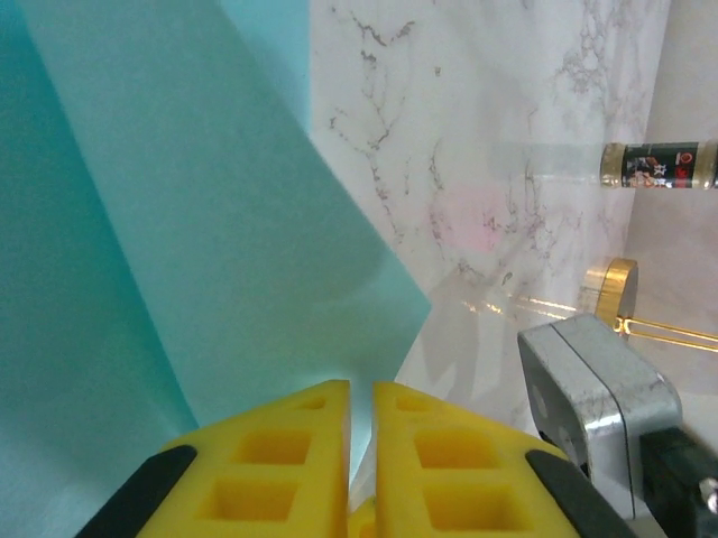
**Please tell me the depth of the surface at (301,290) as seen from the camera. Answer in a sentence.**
The z-distance from the camera to the surface at (301,290) is 119 millimetres.

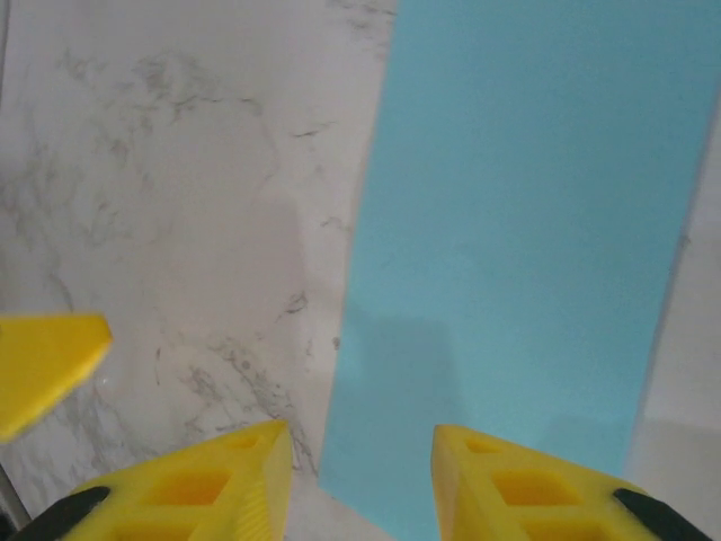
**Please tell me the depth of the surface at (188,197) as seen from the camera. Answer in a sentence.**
The z-distance from the camera to the surface at (188,197) is 238 millimetres.

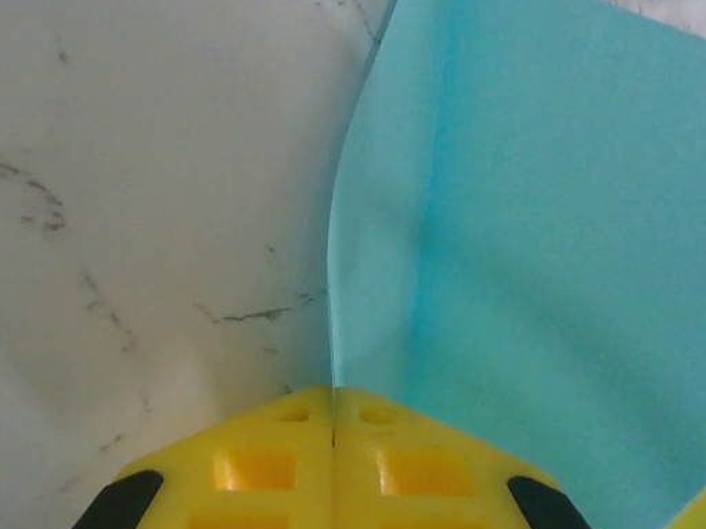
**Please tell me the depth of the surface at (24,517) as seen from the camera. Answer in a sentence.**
The z-distance from the camera to the surface at (24,517) is 67 millimetres.

